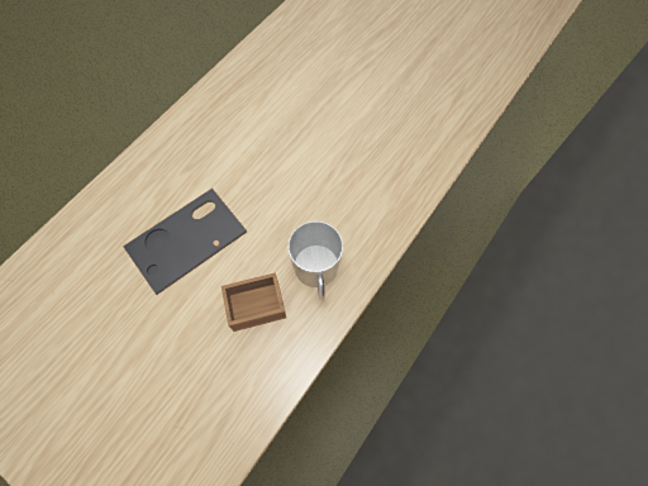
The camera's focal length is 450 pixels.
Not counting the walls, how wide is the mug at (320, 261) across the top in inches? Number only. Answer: 3.2
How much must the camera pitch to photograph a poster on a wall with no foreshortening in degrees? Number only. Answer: 67
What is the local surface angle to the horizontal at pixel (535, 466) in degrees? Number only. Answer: 90
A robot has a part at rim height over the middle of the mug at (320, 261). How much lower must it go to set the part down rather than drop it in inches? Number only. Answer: 3.5
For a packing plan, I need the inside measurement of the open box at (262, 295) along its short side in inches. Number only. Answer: 2.2
